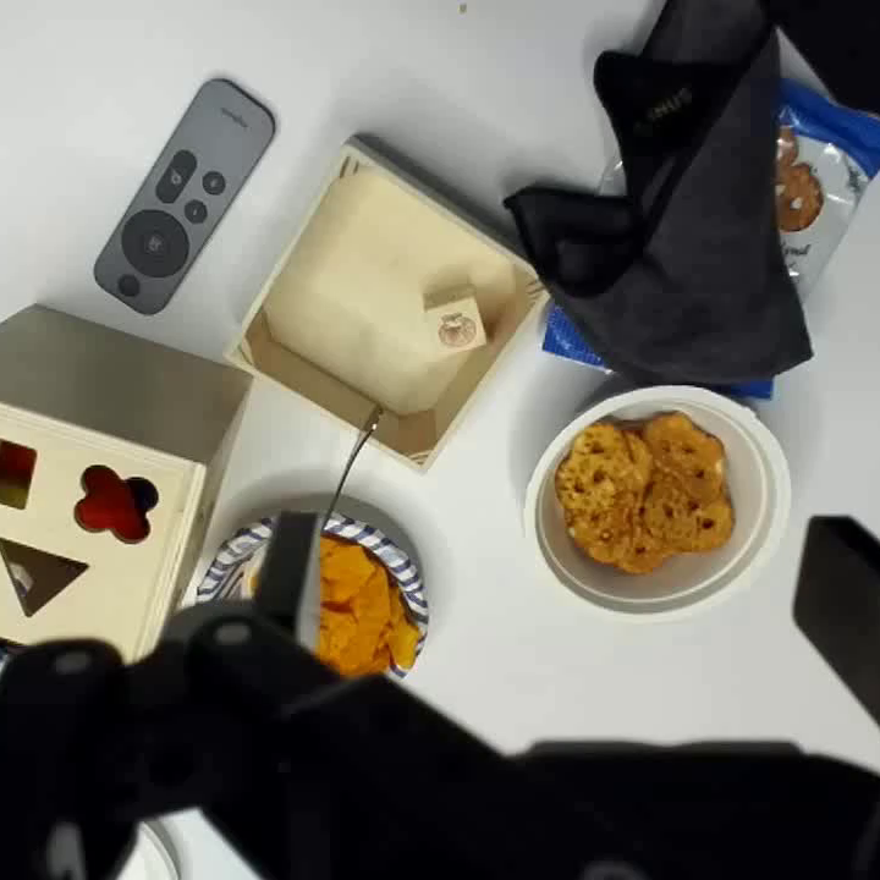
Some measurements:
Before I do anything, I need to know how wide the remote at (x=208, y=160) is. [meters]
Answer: 0.05 m.
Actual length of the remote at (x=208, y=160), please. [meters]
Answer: 0.14 m.
